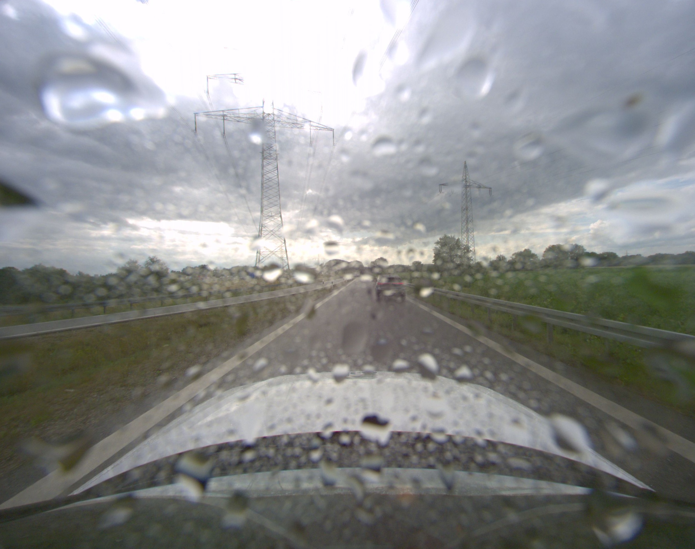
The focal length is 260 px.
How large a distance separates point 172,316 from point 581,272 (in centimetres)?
1451

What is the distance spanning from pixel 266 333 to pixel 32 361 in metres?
4.72

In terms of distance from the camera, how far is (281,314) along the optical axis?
10.9 m

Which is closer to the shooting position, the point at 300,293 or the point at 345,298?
the point at 345,298

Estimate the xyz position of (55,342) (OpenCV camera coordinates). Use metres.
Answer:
(-7.25, 1.68, 6.34)

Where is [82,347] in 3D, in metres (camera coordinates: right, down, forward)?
(-6.56, 1.79, 6.33)

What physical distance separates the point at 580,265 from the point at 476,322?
11.7 feet

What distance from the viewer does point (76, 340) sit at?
670 cm

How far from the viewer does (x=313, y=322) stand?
8.29 m

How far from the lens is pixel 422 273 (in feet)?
95.2

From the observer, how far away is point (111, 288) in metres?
59.4

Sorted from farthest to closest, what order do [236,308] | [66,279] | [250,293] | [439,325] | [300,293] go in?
[66,279]
[250,293]
[300,293]
[236,308]
[439,325]

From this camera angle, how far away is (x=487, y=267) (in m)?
13.5

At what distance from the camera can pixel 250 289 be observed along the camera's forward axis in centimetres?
2790

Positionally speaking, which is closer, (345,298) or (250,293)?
(345,298)

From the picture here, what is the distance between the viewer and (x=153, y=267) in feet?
211

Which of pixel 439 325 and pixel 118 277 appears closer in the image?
pixel 439 325

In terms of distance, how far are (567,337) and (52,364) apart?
37.5 feet

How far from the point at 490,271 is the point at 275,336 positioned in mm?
11621

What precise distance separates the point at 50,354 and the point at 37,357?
0.19 metres

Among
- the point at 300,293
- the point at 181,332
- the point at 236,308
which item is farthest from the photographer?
the point at 300,293

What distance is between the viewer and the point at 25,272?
55520mm

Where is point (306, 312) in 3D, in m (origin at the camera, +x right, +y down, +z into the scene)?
(-1.83, 1.59, 10.48)
